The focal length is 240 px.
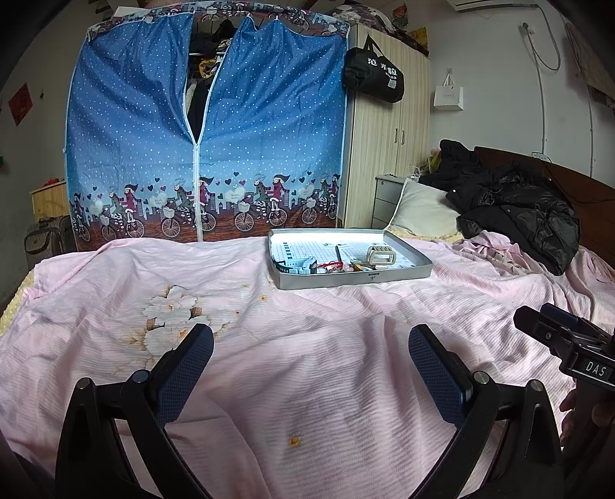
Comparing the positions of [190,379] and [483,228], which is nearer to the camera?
[190,379]

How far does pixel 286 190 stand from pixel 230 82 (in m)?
0.624

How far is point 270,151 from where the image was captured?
1022mm

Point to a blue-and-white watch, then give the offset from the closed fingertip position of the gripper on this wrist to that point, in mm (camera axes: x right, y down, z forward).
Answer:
(298, 265), offset (-21, -21, 345)

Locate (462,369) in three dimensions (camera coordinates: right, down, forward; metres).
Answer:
(0.057, 0.041, 0.066)

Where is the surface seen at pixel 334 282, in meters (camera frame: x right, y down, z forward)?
(0.047, 0.045, 0.440)

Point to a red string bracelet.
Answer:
(331, 263)

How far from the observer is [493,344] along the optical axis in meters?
0.279

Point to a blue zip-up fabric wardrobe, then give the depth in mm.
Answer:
(204, 127), 893 mm

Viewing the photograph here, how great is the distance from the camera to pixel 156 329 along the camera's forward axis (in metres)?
0.271

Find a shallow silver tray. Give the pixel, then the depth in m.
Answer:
(358, 277), 0.445 m

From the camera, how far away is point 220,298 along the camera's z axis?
1.198 ft

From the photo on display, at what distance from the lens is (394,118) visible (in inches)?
49.39

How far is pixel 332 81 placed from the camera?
100.2 cm

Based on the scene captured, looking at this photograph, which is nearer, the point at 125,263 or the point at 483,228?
the point at 125,263

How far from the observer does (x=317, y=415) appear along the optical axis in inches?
7.14

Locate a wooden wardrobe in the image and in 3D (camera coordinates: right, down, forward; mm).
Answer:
(388, 154), at (513, -673, 1353)

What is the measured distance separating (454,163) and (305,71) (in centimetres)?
92.5

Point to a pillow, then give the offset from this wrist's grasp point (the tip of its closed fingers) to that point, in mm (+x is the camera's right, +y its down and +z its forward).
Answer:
[423, 211], offset (494, -238, 791)

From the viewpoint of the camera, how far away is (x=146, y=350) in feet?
0.774

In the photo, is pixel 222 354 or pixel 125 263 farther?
pixel 125 263

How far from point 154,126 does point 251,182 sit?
0.565 meters

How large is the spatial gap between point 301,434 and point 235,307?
0.775ft
